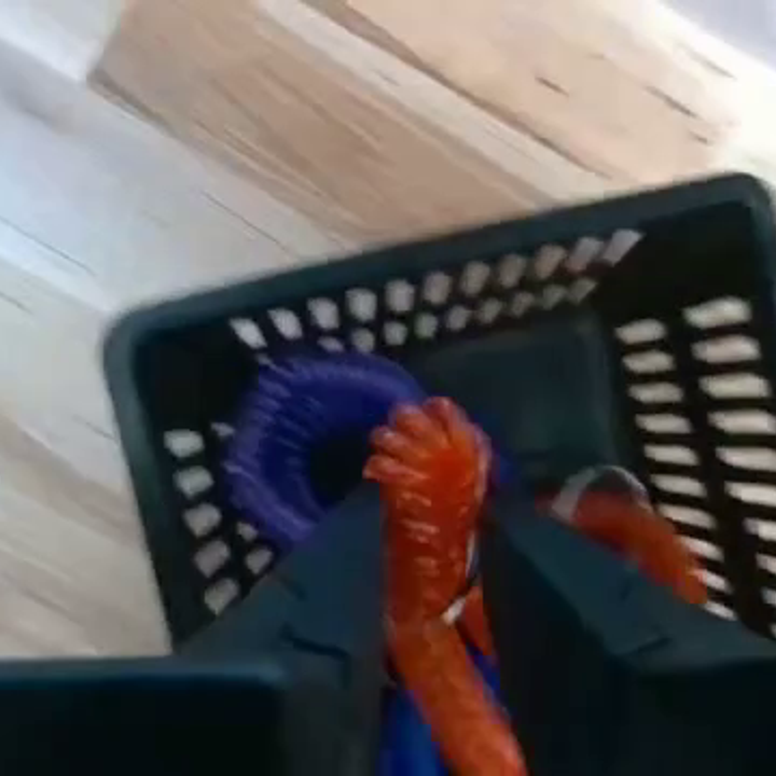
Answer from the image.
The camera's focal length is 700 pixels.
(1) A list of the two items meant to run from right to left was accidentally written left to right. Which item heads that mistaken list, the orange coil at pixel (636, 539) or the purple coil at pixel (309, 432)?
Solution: the purple coil
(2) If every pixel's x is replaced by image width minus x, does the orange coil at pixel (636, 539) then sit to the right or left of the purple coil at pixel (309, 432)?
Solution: left
